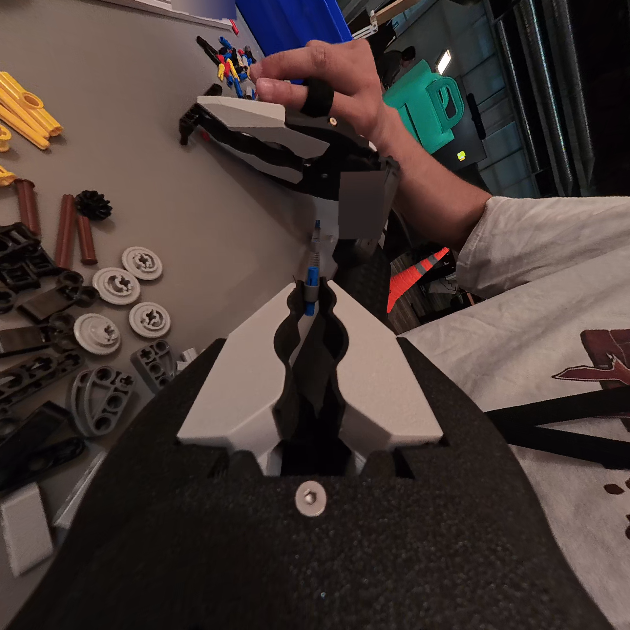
Estimate the real-world distance between the spot at [28, 558] and the spot at [152, 91].
Answer: 26.0 cm
how far between the spot at [203, 148] and the spot at [282, 515]
Answer: 25.3 cm
Depth reading at the spot at [28, 558]?
Answer: 7.9 cm
